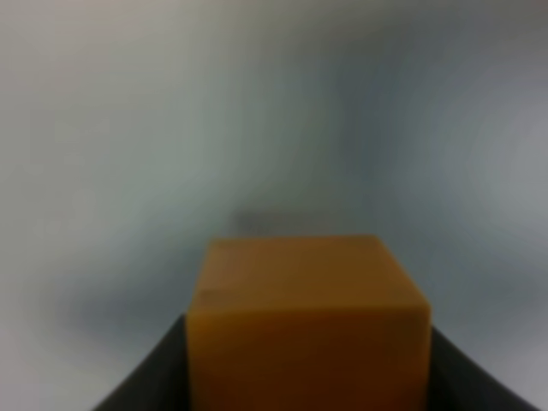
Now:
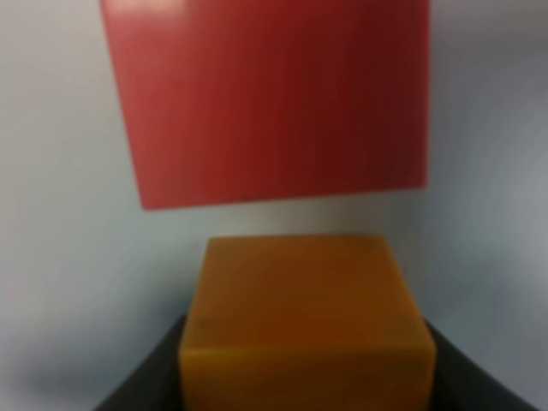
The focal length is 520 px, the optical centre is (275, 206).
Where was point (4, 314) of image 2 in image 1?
out of view
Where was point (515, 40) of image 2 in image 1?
out of view
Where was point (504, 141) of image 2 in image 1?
out of view
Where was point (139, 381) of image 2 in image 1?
on the gripper
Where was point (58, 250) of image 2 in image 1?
out of view
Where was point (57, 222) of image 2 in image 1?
out of view
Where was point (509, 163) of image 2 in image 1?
out of view
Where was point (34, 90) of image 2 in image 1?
out of view
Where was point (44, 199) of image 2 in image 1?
out of view
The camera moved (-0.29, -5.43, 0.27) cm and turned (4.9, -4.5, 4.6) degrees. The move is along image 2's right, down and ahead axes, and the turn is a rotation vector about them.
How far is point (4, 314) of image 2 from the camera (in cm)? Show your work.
Match in image 1: out of view, so can't triangulate
Depth by eye ~ 14.4 cm
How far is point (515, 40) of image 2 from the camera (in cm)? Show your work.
Match in image 1: out of view, so can't triangulate
Depth by eye ~ 12.8 cm
